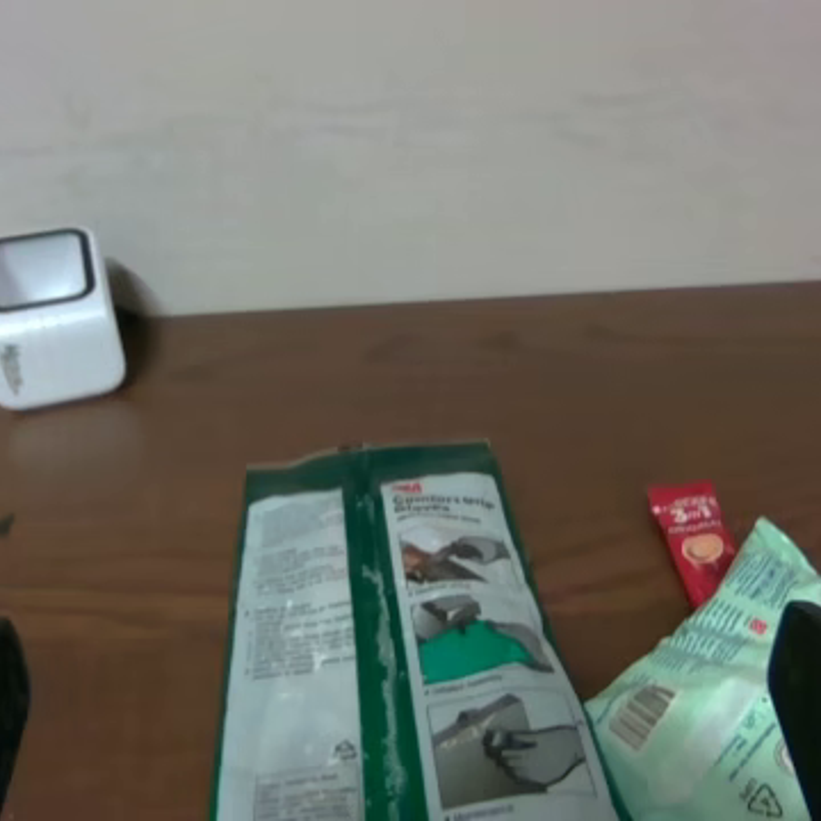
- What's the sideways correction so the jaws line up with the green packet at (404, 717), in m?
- Close to 0.006 meters to the right.
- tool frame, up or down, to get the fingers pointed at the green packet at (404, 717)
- The gripper should go down.
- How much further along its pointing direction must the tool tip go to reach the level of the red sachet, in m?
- Roughly 0.238 meters.
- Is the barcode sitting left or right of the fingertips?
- Right, as far as I can tell.
